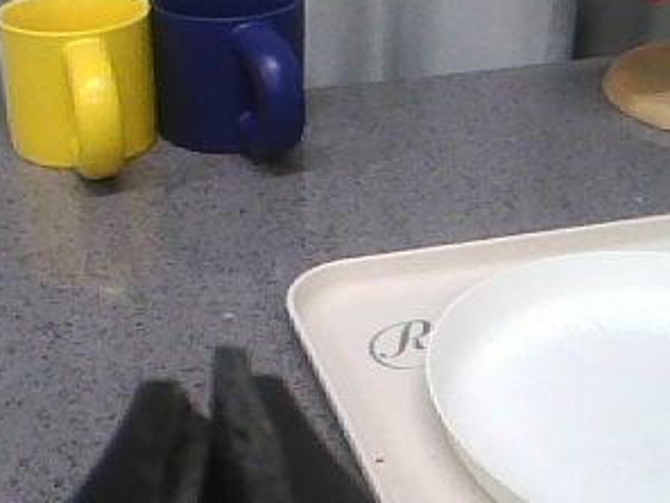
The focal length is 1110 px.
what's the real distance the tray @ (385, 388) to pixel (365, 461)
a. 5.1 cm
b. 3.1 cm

a

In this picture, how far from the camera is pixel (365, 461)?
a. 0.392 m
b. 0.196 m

a

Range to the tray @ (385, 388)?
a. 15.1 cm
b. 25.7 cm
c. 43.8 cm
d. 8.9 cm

c

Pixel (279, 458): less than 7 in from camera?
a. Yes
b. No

a

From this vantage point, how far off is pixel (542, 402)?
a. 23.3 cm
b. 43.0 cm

b

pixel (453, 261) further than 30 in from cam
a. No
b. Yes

a

